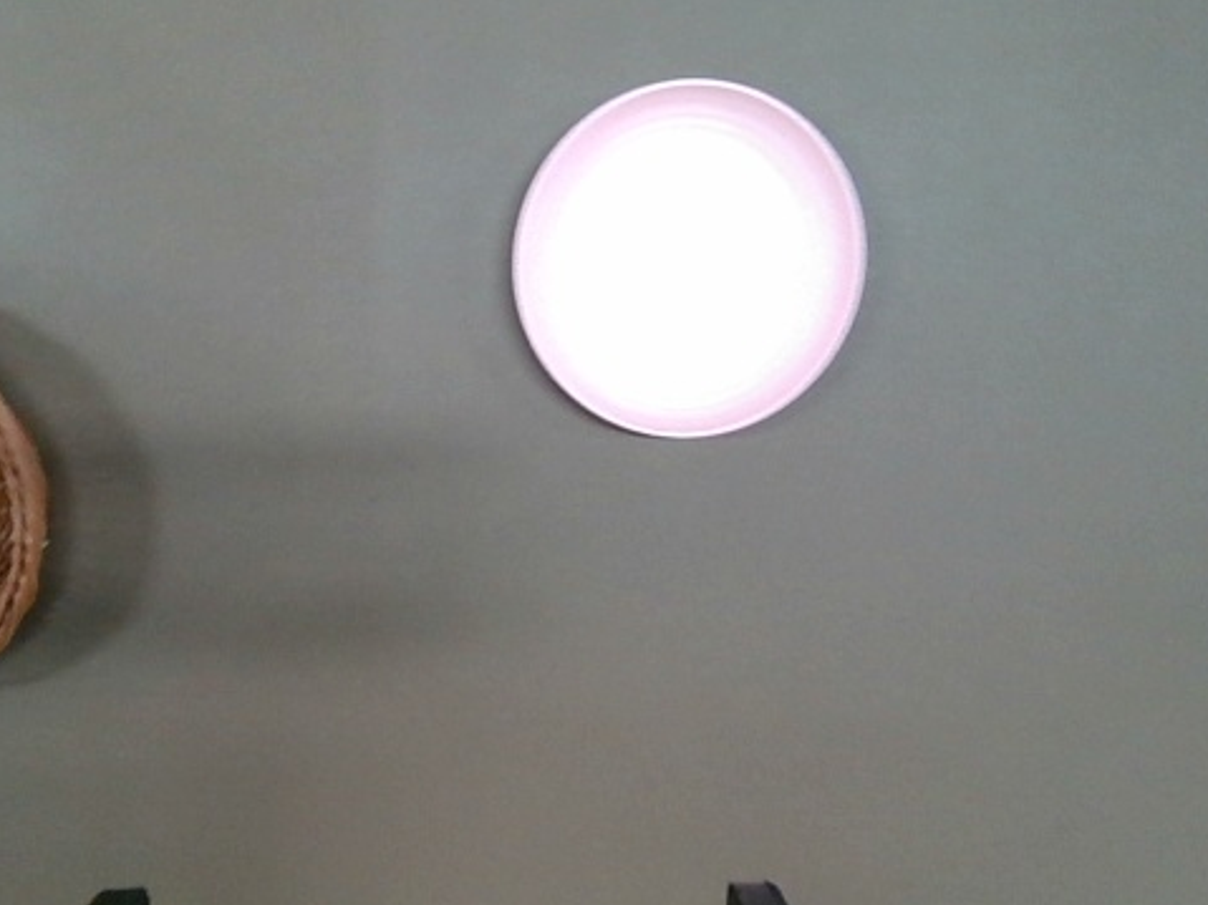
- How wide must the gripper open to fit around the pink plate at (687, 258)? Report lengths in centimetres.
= 19.8
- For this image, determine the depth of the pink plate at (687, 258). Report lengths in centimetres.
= 56.2
